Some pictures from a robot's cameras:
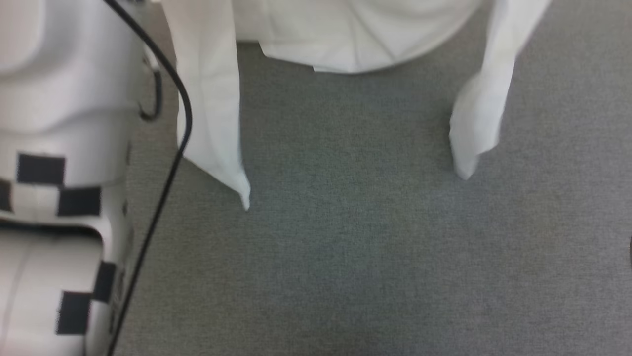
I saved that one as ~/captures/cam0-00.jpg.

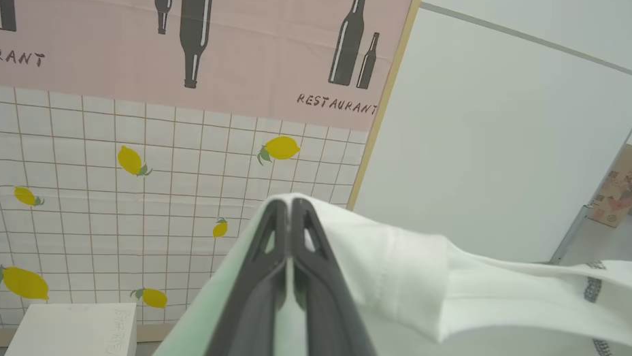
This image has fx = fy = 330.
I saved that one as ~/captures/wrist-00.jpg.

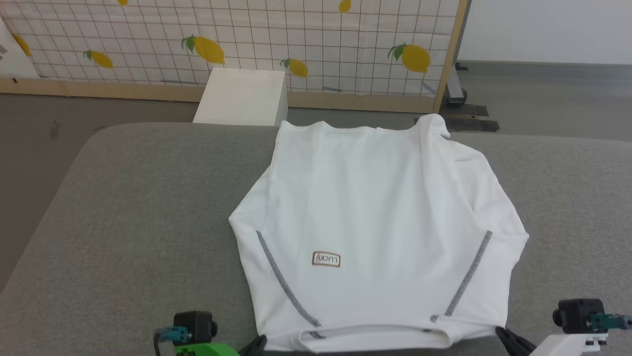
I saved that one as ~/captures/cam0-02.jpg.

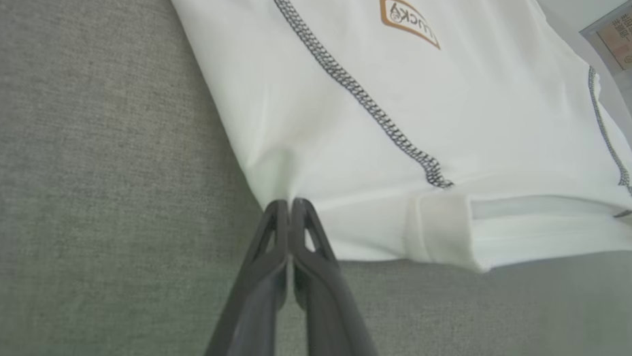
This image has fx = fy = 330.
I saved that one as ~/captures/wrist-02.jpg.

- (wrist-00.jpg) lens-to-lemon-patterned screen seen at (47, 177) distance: 21 inches
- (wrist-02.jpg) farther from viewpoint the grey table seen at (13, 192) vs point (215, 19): Point (215, 19)
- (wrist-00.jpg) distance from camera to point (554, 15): 37 inches
